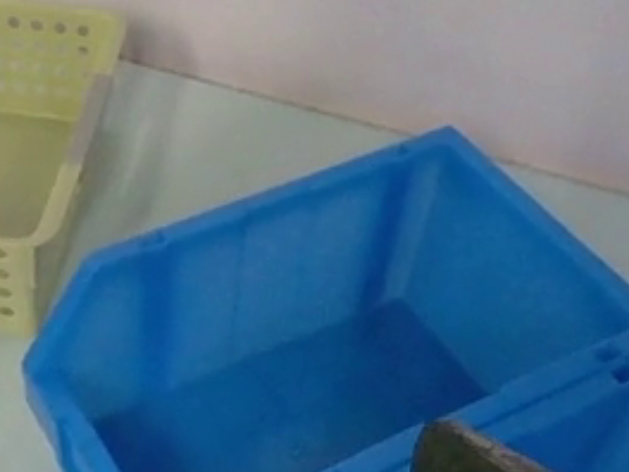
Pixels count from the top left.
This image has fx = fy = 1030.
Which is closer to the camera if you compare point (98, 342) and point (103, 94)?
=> Point (98, 342)
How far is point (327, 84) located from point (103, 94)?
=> Roughly 0.205 m
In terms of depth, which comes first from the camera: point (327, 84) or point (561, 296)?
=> Point (561, 296)
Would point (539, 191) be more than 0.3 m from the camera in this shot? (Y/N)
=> Y
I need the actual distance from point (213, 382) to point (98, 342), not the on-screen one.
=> Roughly 0.082 m
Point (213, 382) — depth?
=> Roughly 0.529 m
